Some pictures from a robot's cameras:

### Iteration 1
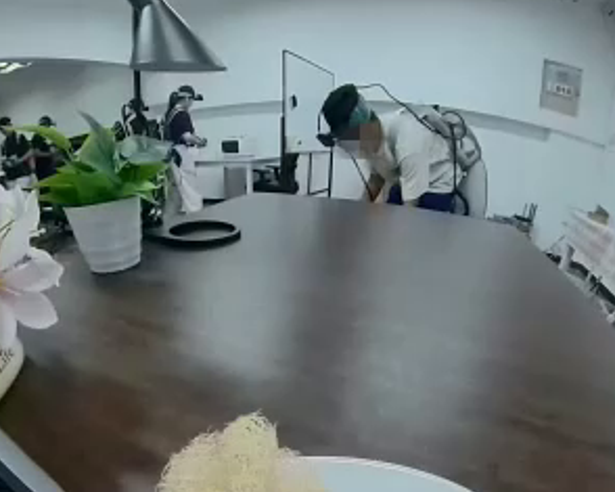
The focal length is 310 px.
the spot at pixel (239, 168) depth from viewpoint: 4.2 m.
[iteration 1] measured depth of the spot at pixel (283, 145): 3.0 m.

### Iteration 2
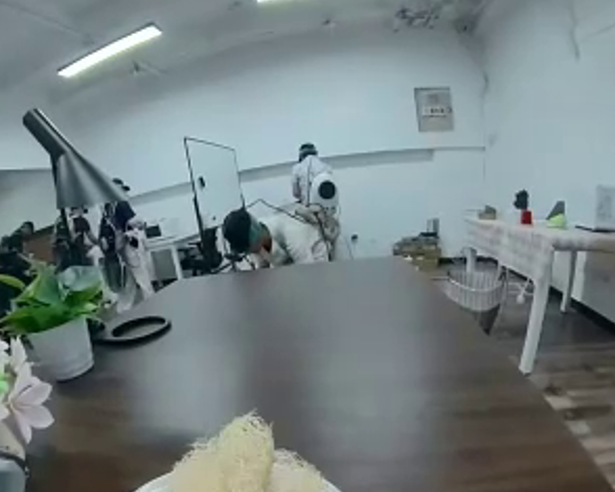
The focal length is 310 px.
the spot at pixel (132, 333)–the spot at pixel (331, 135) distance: 4.0 m.
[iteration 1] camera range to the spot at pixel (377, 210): 0.9 m.
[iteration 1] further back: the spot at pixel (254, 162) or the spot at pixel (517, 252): The spot at pixel (254, 162).
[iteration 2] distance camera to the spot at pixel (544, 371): 1.6 m.
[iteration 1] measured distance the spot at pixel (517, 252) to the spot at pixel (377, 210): 0.4 m.
